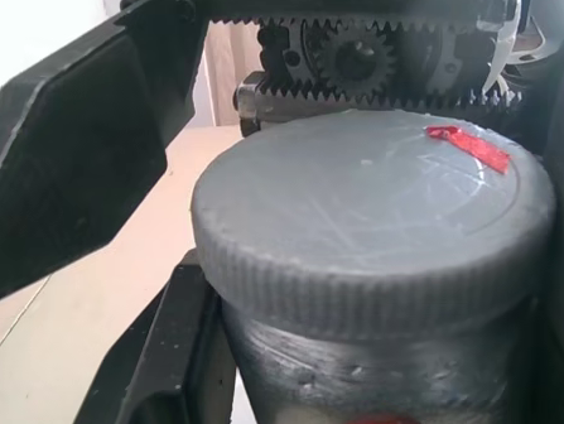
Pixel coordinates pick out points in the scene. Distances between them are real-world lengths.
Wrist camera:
What distance is there between the spot at pixel (311, 405) and the spot at pixel (256, 412)?
0.016m

Which is further off, the spot at pixel (307, 4) or the spot at pixel (458, 337)?
A. the spot at pixel (458, 337) B. the spot at pixel (307, 4)
B

how far the spot at pixel (91, 63) from the spot at pixel (458, 337)
A. 0.099m B. 0.061m C. 0.159m
B

Distance of the spot at pixel (25, 234) relative to the spot at pixel (62, 51)?
A. 0.015m B. 0.004m C. 0.008m D. 0.028m
D

Tell me the distance from the viewpoint to the spot at pixel (62, 51).
A. 0.018m B. 0.009m C. 0.074m D. 0.036m
C

From where this photo was taken, how far away is the spot at pixel (256, 412)?
A. 0.076m B. 0.049m C. 0.118m
A

